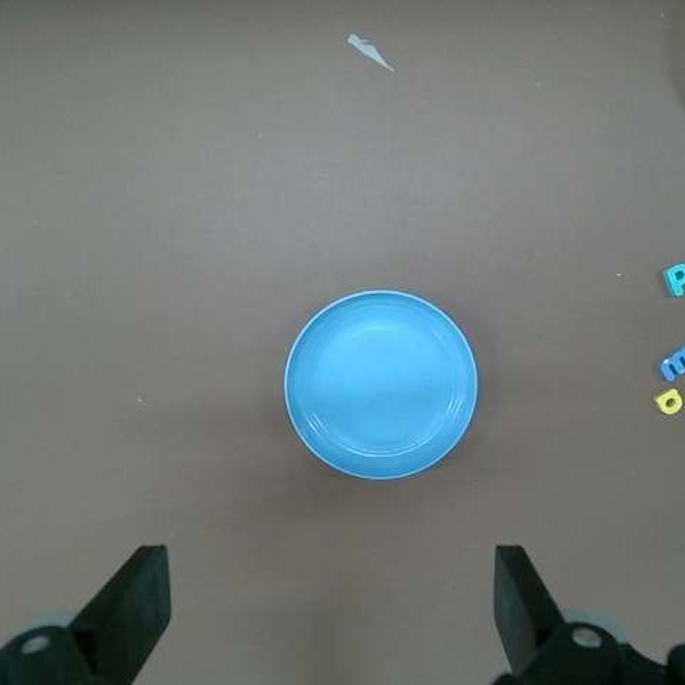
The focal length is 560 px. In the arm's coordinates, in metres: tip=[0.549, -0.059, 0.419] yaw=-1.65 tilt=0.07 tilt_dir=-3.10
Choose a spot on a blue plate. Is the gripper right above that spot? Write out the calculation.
Blue plate: pixel (381, 374)
Spot straight below the gripper: (355, 345)
Gap right in the image ≈ 0.028 m
Gap up in the image ≈ -0.032 m
Image right, in the arm's axes = (cos(yaw), sin(yaw)) = (cos(-1.65), sin(-1.65)) = (-0.079, -0.997)
Image up, in the arm's axes = (-sin(yaw), cos(yaw)) = (0.997, -0.079)
Move = gap right × image right + gap up × image up = 0.028 × (-0.079, -0.997) + (-0.032) × (0.997, -0.079) = (-0.034, -0.025) m
Goal = tip + move = (0.549, -0.059) + (-0.034, -0.025) = (0.515, -0.084) m
Length of the move = √((-0.034)² + (-0.025)²) = 0.042 m
Lined up (within 0.02 m)? 0.042 ≥ 0.02, so no
